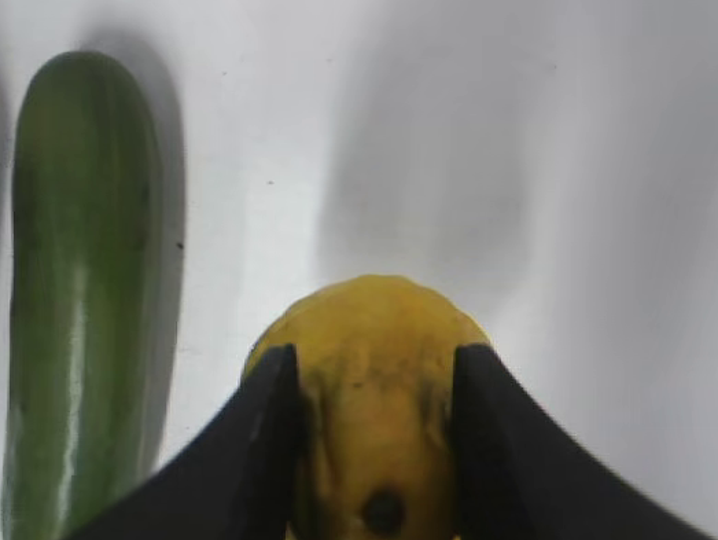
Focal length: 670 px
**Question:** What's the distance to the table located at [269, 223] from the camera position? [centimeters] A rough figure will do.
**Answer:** Estimated at 22 cm.

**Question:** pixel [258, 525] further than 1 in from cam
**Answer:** yes

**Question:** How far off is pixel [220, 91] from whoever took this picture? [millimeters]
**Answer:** 210 mm.

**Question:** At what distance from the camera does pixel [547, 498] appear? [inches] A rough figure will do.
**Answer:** Maybe 3 in.

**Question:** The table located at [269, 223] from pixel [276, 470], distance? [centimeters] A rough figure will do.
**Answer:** ~14 cm

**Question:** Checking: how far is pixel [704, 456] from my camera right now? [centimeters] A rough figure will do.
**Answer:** I'd estimate 22 cm.

